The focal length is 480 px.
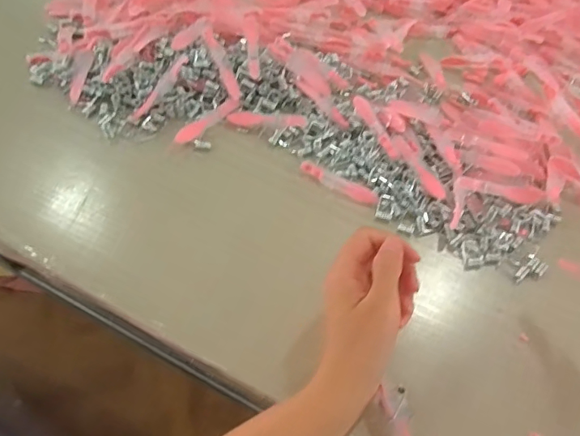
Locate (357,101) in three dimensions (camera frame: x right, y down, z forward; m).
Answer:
(0.068, -0.114, 0.474)

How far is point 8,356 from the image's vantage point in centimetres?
112.3

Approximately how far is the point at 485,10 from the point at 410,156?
0.253 meters

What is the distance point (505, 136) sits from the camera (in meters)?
0.453

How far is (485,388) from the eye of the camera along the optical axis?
33.5 cm

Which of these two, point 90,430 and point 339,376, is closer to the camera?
point 339,376

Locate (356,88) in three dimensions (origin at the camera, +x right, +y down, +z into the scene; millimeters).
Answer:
(71, -135, 505)

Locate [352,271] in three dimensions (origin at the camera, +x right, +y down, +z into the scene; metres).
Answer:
(0.042, 0.035, 0.313)

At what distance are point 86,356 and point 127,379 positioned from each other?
121 millimetres

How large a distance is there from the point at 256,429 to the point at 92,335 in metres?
0.979

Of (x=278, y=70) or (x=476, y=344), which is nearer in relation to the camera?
(x=476, y=344)

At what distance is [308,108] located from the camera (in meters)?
0.491

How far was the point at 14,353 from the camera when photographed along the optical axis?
1.128 metres

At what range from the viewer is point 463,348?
354 millimetres

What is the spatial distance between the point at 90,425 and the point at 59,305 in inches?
12.70

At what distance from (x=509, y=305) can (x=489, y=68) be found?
28.0 centimetres

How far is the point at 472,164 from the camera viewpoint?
440mm

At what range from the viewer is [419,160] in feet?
1.438

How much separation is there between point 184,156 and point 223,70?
9.5 centimetres

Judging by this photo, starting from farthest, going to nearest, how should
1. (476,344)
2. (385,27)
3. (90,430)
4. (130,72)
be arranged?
(90,430), (385,27), (130,72), (476,344)

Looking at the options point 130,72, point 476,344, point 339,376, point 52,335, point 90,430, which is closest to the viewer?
point 339,376

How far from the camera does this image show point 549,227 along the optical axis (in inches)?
16.19
